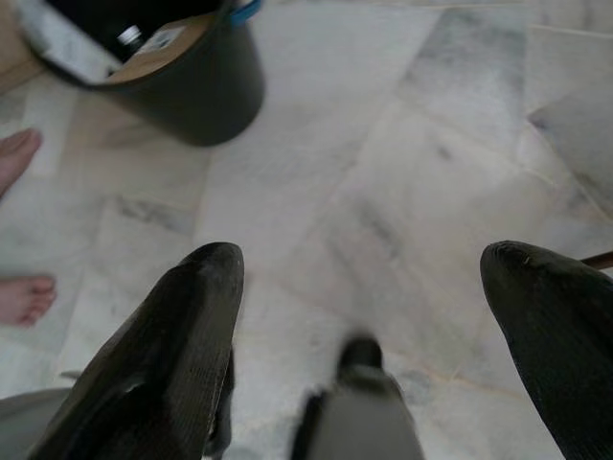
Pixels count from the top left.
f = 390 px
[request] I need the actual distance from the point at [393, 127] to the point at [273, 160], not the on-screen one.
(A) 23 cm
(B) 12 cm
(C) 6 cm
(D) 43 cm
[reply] A
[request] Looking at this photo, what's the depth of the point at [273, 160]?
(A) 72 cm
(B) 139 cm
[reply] A
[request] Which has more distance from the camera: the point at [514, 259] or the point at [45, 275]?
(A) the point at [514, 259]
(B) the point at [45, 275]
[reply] B
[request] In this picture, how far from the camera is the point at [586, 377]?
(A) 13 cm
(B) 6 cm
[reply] B
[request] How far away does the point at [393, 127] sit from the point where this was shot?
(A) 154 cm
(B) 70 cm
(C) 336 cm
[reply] B
